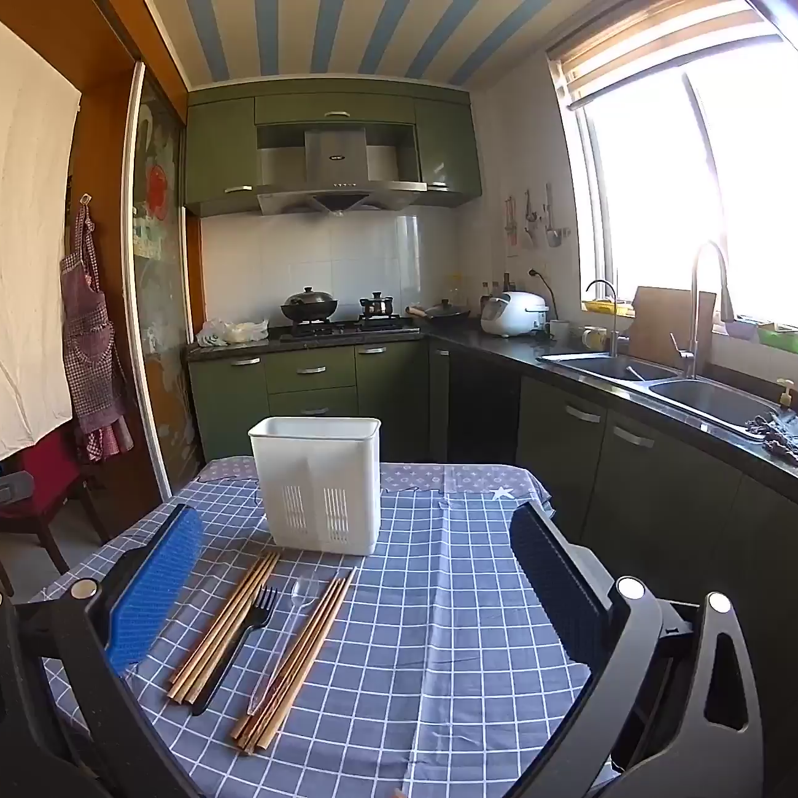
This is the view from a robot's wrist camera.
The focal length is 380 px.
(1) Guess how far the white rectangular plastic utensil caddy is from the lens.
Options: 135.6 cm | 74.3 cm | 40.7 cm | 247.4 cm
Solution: 40.7 cm
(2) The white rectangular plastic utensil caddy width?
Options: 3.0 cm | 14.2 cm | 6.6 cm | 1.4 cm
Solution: 14.2 cm
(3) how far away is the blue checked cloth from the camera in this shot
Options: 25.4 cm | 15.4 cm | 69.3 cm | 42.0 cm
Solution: 25.4 cm
